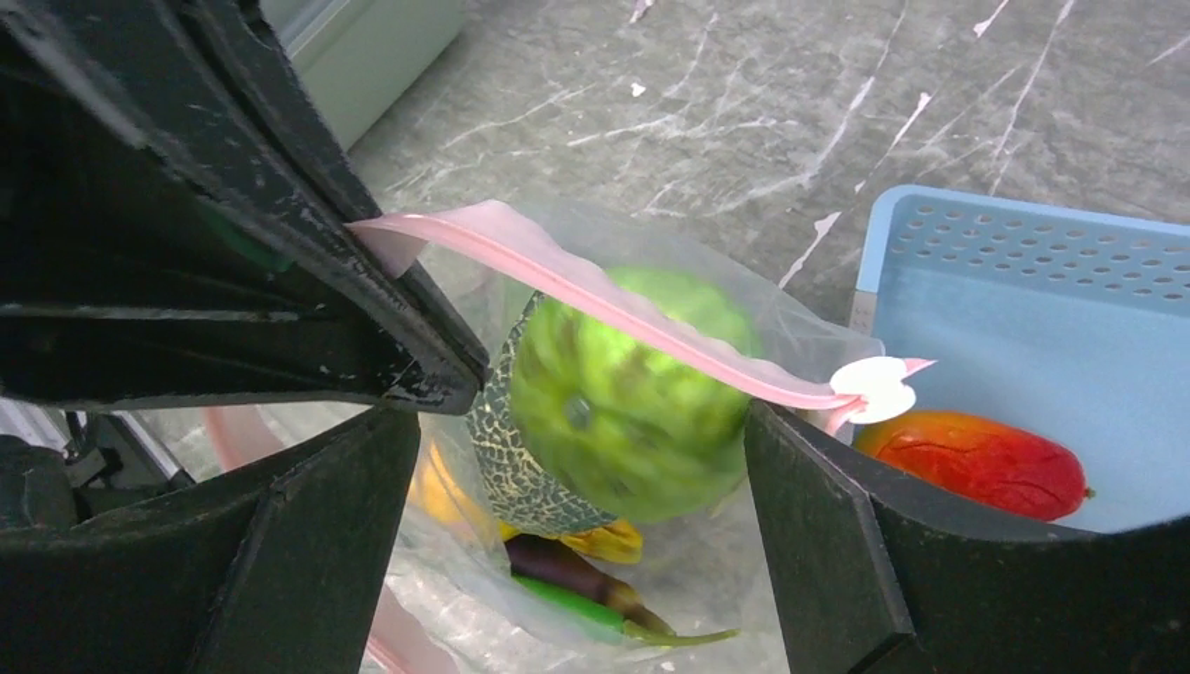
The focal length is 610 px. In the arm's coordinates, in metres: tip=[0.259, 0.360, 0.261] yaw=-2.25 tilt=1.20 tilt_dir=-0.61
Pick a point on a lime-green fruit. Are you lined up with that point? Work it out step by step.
Lime-green fruit: at (630, 421)
Spot straight below the gripper: (585, 413)
Error right in the image ≈ 0.012 m
Error up in the image ≈ -0.002 m
Image right, in the arm's axes = (cos(yaw), sin(yaw)) = (cos(-2.25), sin(-2.25)) = (-0.628, -0.778)
Image up, in the arm's axes = (-sin(yaw), cos(yaw)) = (0.778, -0.628)
Move = error right × image right + error up × image up = 0.012 × (-0.628, -0.778) + (-0.002) × (0.778, -0.628) = (-0.009, -0.008) m
Goal = tip + move = (0.259, 0.360) + (-0.009, -0.008) = (0.250, 0.352) m
Length of the move = √((-0.009)² + (-0.008)²) = 0.012 m
Lined up (within 0.02 m)? 0.012 < 0.02, so yes
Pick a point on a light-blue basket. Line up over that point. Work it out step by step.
Light-blue basket: at (1022, 291)
Spot straight below the gripper: (585, 413)
Error right in the image ≈ 0.223 m
Error up in the image ≈ 0.117 m
Image right, in the arm's axes = (cos(yaw), sin(yaw)) = (cos(-2.25), sin(-2.25)) = (-0.628, -0.778)
Image up, in the arm's axes = (-sin(yaw), cos(yaw)) = (0.778, -0.628)
Move = error right × image right + error up × image up = 0.223 × (-0.628, -0.778) + 0.117 × (0.778, -0.628) = (-0.049, -0.247) m
Goal = tip + move = (0.259, 0.360) + (-0.049, -0.247) = (0.210, 0.113) m
Length of the move = √((-0.049)² + (-0.247)²) = 0.252 m
Lined up before the move (within 0.02 m)? 0.252 ≥ 0.02, so no
